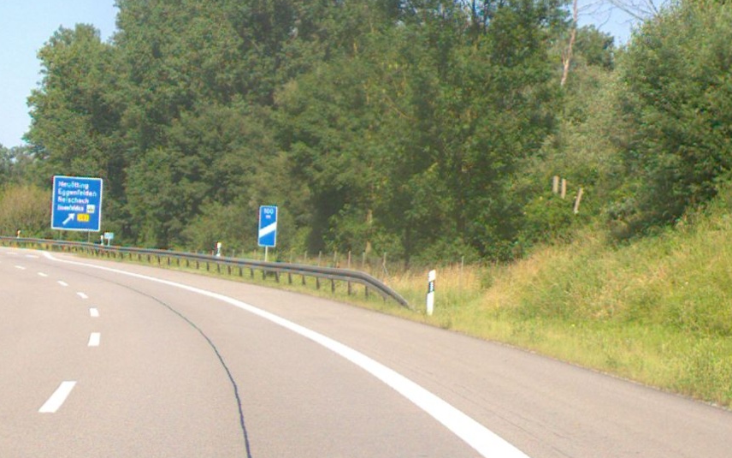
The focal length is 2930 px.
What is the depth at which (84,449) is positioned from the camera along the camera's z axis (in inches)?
850

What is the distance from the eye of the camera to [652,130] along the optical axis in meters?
65.0

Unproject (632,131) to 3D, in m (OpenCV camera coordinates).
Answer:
(5.93, -2.16, 65.35)

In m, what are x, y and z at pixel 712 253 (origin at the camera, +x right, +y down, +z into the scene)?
(6.89, 0.50, 58.38)

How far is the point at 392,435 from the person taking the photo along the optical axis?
23.1 metres

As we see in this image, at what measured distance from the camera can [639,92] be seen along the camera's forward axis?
6472 cm

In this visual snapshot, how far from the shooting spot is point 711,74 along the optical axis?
208 feet

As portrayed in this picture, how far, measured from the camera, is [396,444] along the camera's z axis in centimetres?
2194

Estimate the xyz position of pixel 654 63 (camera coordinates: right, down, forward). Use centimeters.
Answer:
(624, -355, 6358)

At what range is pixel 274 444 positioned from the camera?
2187cm

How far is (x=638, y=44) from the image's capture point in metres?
63.8

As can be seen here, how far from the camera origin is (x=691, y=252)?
200 feet
